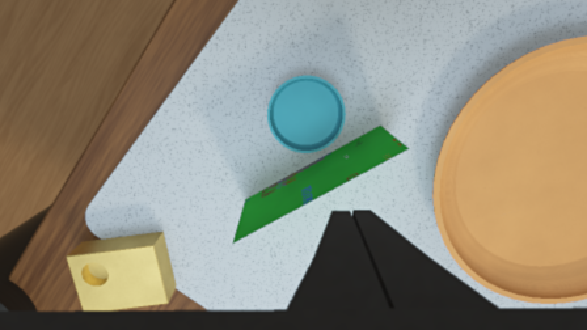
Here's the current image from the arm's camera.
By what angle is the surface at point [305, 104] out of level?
About 0°.

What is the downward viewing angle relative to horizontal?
About 73°.

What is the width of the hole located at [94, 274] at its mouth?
About 0.018 metres.

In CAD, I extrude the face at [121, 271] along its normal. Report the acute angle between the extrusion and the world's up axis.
About 0°.

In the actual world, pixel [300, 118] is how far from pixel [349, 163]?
About 0.050 metres.

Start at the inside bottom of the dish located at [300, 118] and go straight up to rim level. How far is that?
About 0.007 metres.

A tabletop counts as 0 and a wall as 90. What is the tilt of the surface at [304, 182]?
About 90°.

